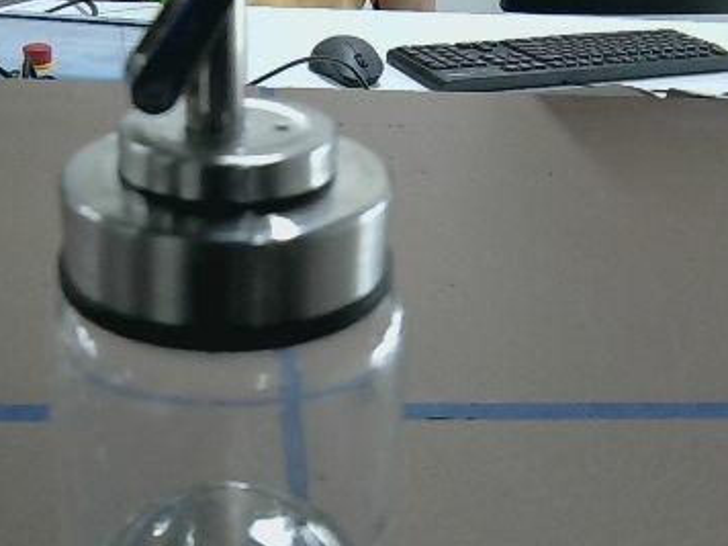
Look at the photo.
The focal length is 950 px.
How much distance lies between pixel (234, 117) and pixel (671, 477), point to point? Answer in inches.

10.6

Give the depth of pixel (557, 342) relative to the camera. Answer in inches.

16.8

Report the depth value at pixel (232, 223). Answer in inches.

5.3

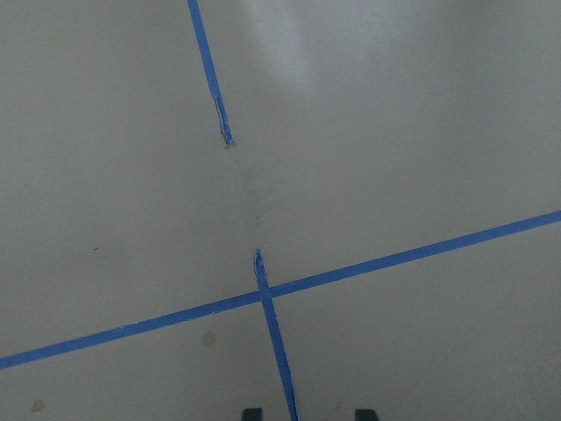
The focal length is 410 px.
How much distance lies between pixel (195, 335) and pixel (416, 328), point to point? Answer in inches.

8.0

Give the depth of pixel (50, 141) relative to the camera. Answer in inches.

15.6

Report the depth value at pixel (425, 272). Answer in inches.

15.0

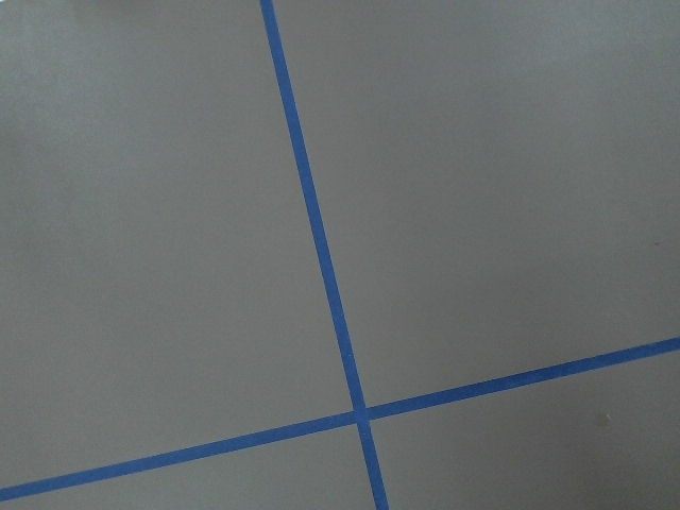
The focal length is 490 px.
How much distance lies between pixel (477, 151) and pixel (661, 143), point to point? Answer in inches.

5.7

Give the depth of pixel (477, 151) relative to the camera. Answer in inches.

15.6

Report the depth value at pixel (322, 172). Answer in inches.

15.7

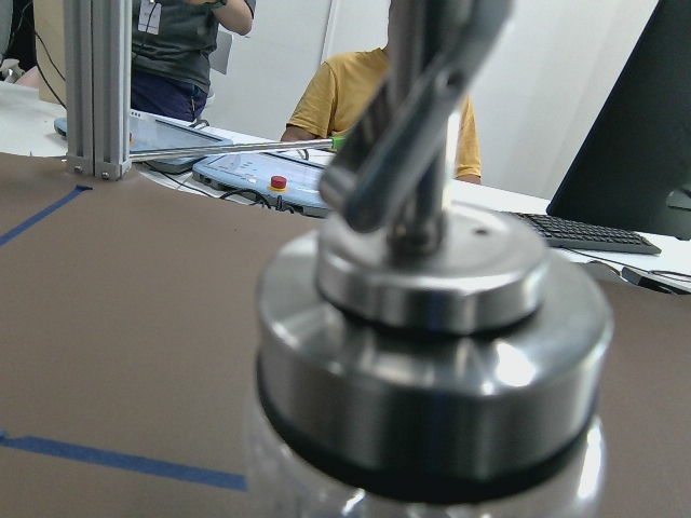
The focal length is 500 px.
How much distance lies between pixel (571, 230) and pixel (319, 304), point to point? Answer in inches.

40.5

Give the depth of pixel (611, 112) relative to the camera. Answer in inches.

26.2

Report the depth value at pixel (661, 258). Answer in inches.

43.1

